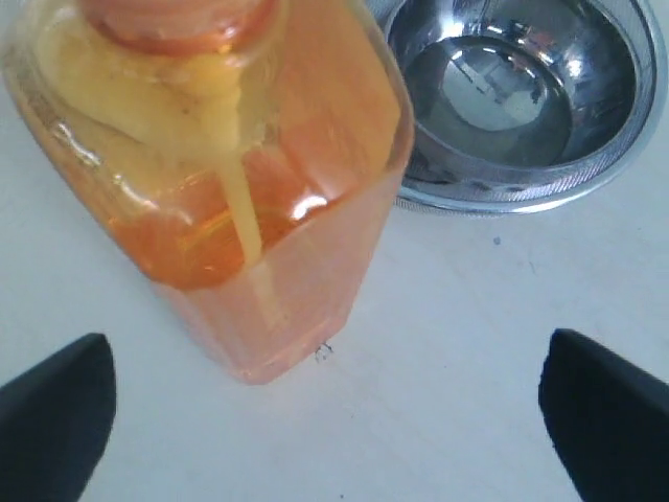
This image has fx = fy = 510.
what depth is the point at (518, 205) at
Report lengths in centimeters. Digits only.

24.2

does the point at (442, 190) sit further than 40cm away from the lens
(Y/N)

N

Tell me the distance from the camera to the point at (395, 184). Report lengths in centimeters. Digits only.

23.7

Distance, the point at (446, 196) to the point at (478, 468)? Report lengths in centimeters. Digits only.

14.2

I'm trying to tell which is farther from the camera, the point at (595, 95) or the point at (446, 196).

point at (595, 95)

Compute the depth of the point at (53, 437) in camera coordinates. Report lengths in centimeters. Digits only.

8.5

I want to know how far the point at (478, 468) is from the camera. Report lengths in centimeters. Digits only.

26.7

